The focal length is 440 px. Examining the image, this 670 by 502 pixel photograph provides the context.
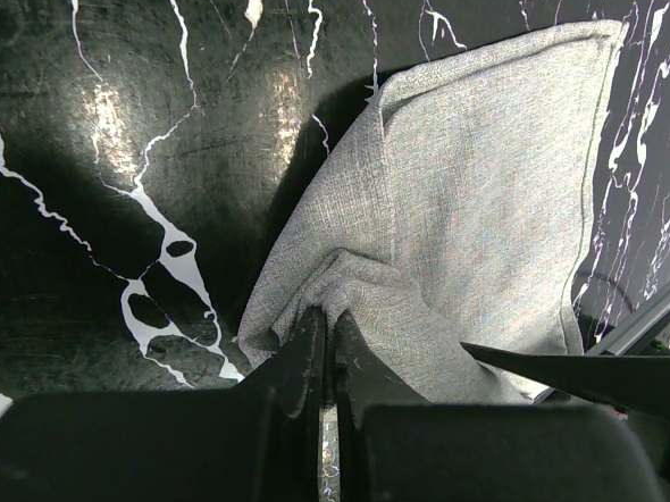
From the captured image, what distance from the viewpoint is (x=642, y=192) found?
0.340m

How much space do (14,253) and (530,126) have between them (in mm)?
208

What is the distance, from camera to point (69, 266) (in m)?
0.107

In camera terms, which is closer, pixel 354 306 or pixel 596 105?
pixel 354 306

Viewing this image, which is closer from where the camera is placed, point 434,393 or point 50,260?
point 50,260

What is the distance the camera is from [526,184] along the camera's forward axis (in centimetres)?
22.5

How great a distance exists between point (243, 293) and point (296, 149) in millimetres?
48

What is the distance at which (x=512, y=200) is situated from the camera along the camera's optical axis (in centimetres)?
22.1

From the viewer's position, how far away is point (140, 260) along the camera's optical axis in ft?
0.385

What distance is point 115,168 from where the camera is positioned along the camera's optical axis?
107mm

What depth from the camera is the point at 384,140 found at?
15.4 centimetres

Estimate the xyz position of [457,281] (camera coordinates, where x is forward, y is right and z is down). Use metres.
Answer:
(0.210, 0.058, 0.014)

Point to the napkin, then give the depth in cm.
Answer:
[485,214], 20.9 cm

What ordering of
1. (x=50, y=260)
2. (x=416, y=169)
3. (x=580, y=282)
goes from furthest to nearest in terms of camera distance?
1. (x=580, y=282)
2. (x=416, y=169)
3. (x=50, y=260)

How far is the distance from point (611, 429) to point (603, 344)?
44.4 centimetres

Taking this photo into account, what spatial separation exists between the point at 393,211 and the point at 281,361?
8.2cm

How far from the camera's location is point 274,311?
5.64 inches

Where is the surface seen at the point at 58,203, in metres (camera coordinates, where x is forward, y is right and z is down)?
(0.102, -0.064, -0.011)
